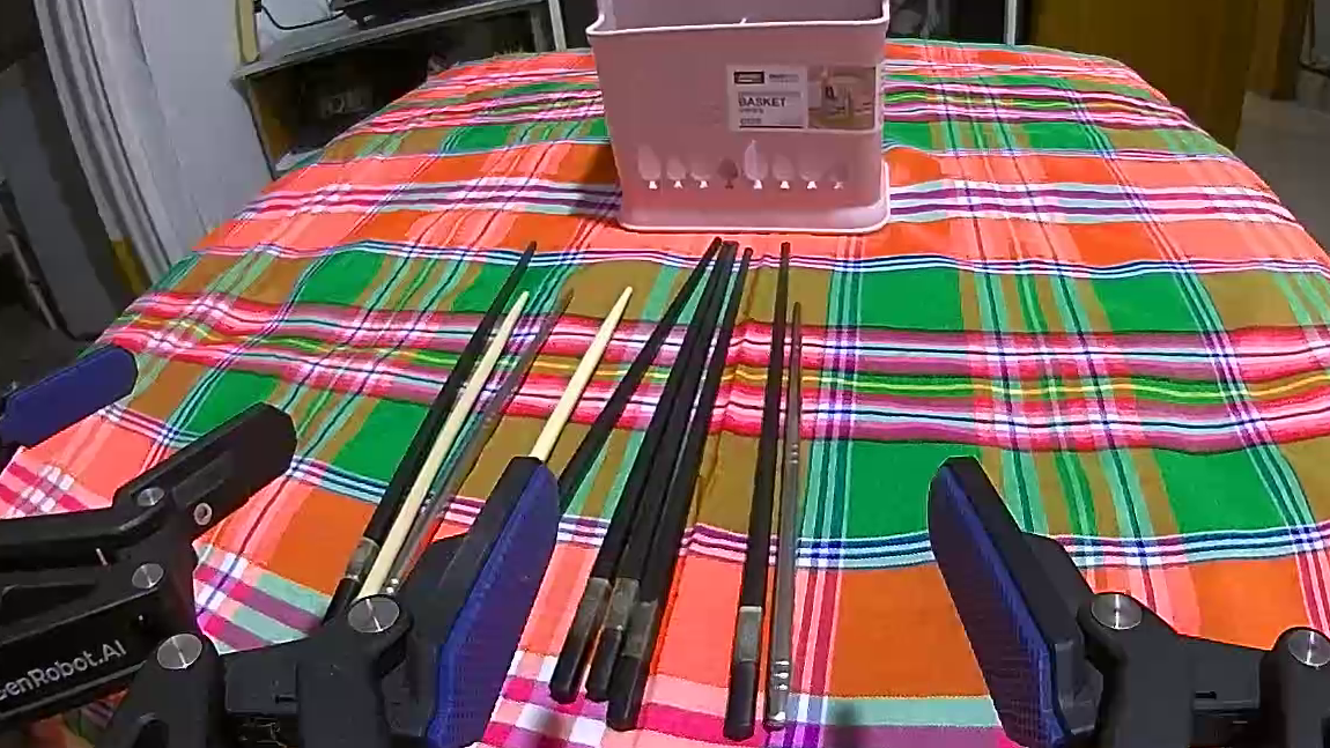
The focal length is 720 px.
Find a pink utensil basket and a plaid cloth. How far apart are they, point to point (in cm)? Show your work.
Pink utensil basket: pixel (739, 60), depth ≈ 32.4 cm
Plaid cloth: pixel (1086, 301), depth ≈ 29.2 cm
Gap in the image plane ≈ 19.1 cm
Depth gap = 32.4 − 29.2 = 3.2 cm
Distance = √(gap in the image plane² + depth gap²) = √(19.1² + 3.2²) = 19.4 cm
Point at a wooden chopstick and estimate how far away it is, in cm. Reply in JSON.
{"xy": [642, 635], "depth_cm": 18.1}
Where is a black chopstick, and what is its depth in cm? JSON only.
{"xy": [752, 593], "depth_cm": 19.4}
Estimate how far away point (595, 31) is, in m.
0.33
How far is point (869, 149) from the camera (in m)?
0.34
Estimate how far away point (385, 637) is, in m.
0.07
